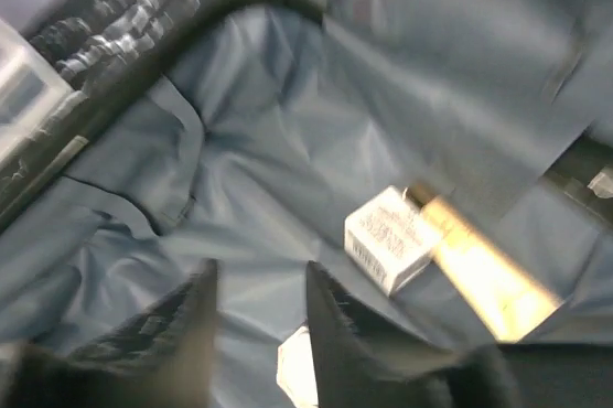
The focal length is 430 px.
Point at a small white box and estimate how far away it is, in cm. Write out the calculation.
Position in the image: (390, 239)
Endpoints: (361, 266), (418, 211)
Size in the image = √((418 − 361)² + (266 − 211)²) = 79 px
Real size ≈ 6.2 cm
Depth = focal length × real size / size in the image = 430 × 6.2 / 79 = 33.7 cm
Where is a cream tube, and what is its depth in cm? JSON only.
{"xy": [505, 297], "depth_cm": 33.1}
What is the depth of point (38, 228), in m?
0.378
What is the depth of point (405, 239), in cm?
31.2
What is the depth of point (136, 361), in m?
0.067
